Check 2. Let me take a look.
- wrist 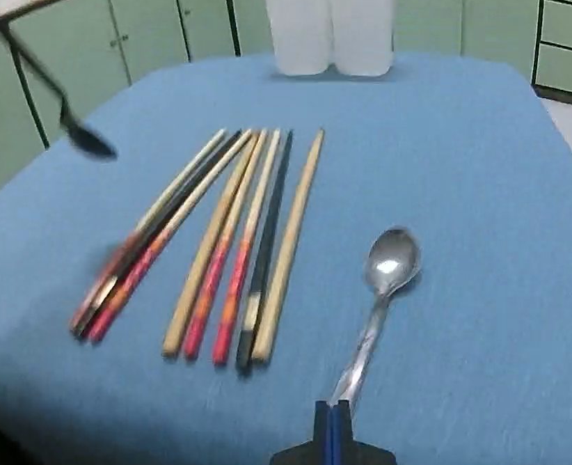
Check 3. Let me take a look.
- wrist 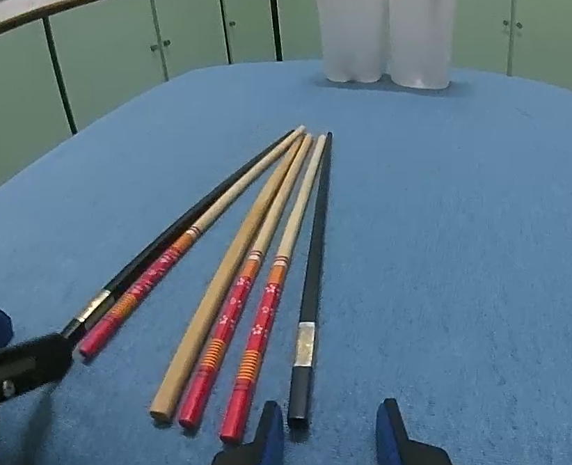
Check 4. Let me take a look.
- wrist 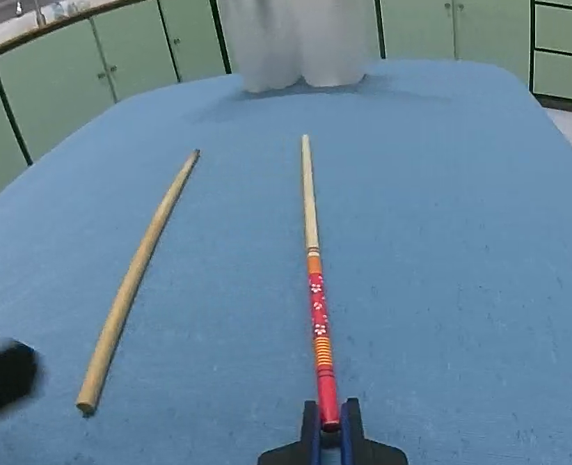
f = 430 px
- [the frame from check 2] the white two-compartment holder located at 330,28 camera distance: 47.7 centimeters
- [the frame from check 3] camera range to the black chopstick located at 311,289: 17.1 centimeters
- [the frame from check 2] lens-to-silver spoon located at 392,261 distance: 20.8 centimeters
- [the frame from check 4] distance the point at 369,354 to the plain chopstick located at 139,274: 12.5 centimeters
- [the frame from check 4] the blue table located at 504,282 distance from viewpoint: 15.9 centimeters
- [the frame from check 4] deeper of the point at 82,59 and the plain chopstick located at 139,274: The point at 82,59
